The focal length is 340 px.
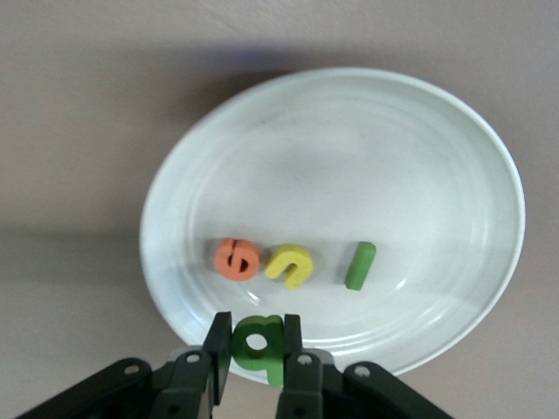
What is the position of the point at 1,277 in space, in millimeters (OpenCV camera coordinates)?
(-176, 42, 210)

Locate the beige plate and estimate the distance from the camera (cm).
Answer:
(437, 175), 17.8 cm

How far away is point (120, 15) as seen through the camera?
0.483 ft

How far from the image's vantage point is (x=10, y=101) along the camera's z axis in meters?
0.163

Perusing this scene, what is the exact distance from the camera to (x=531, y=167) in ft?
0.597

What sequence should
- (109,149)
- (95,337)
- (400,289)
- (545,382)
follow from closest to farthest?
(109,149) → (400,289) → (95,337) → (545,382)

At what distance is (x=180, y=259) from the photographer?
191mm

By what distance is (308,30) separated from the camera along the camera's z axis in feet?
0.496

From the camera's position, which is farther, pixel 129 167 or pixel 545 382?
pixel 545 382

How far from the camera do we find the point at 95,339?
0.236 metres

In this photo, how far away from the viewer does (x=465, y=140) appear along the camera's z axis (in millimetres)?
160

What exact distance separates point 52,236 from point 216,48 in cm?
14.4

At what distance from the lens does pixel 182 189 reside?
170 mm

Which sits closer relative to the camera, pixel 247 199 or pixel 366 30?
pixel 366 30

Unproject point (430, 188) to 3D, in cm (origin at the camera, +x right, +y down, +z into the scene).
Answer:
(8.0, -1.2, 18.2)

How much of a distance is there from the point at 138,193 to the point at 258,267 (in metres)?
0.078

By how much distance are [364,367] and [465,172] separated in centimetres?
11.7

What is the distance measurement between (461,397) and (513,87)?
0.235 meters
